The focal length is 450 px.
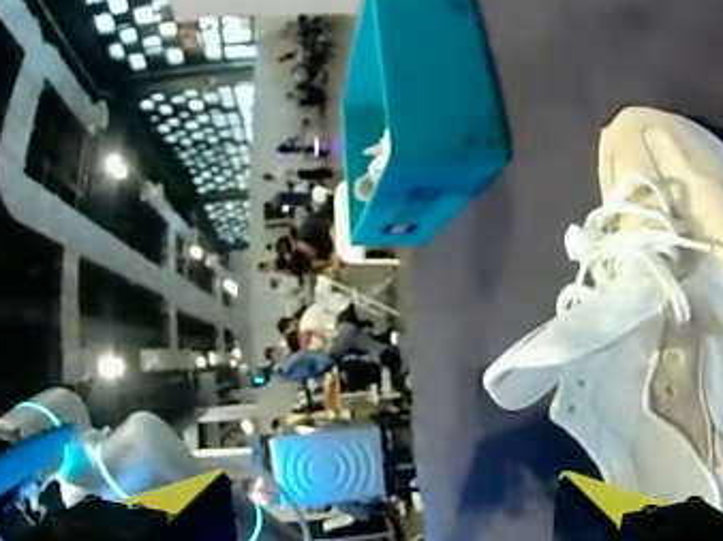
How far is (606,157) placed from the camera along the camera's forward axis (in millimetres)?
233

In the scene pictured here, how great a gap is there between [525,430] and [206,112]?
7.99 metres

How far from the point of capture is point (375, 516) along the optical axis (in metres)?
4.09

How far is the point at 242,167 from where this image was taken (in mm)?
7830

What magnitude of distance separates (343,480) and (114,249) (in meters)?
5.68

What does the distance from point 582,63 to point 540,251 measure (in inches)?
7.59

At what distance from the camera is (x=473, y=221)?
0.60 m

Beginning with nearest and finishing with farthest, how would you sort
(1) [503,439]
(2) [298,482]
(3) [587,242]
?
(3) [587,242] → (1) [503,439] → (2) [298,482]

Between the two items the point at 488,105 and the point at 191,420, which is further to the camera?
the point at 191,420

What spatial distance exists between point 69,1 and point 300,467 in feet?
23.33

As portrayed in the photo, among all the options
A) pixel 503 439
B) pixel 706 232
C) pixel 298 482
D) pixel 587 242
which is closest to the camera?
pixel 706 232

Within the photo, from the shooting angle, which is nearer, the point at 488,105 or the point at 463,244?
the point at 488,105

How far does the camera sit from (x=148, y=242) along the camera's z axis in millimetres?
7534

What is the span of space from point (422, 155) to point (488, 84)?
137 mm

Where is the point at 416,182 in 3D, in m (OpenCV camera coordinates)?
(0.065, -0.107, 0.534)

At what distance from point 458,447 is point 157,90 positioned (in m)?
8.02

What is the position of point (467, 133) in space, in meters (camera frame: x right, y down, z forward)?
(0.116, -0.155, 0.478)

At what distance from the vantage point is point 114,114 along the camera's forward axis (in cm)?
677.7

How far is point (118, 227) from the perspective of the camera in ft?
22.69

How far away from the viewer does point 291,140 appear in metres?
7.16

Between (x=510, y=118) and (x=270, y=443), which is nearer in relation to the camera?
(x=510, y=118)

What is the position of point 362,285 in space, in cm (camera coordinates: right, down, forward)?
(1.0, 14.7, 443.8)

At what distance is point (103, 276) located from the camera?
6.45 meters
